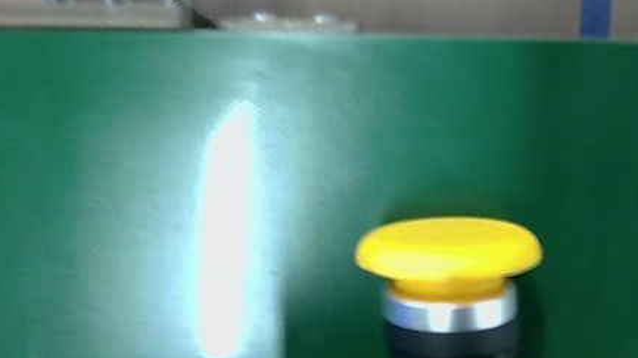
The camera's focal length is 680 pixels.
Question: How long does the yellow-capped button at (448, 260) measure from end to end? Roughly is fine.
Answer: Maybe 4 cm.

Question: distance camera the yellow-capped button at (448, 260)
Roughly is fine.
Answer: 15 cm from the camera.

